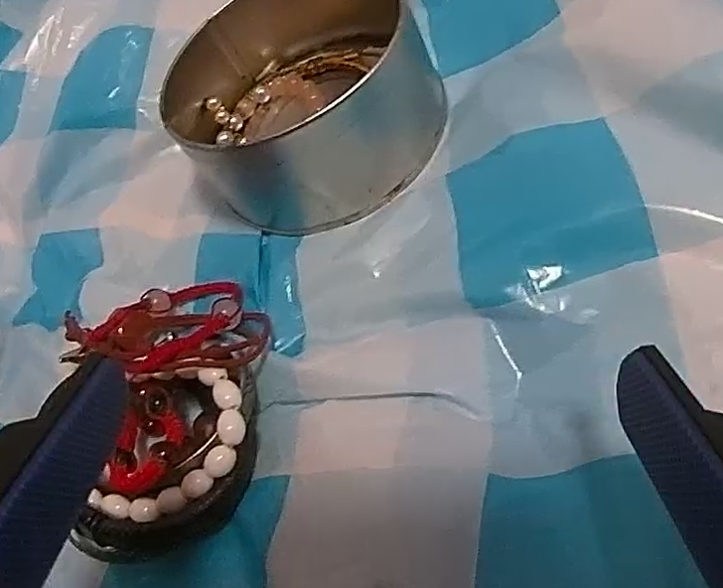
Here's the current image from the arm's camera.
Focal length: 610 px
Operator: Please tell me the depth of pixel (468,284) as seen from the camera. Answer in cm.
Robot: 17.4 cm.
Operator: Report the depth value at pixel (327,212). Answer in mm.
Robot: 205 mm.
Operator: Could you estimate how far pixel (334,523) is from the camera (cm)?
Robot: 15.2 cm.
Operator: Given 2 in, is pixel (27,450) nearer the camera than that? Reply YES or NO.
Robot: NO.
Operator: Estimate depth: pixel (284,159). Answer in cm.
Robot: 18.3 cm.
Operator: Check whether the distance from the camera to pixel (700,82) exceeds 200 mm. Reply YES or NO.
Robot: NO.
